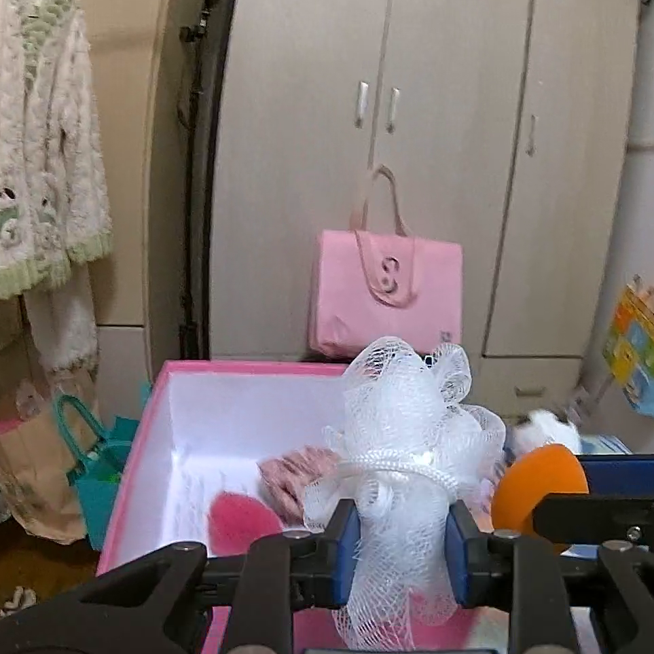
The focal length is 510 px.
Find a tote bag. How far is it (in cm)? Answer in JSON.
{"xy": [374, 285], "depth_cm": 105.4}
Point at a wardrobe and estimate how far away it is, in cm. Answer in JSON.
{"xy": [491, 89], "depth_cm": 102.4}
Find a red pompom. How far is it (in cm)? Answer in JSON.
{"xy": [238, 521], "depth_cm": 36.9}
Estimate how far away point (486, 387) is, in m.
1.378
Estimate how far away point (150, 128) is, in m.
0.959
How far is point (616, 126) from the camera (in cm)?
113.5
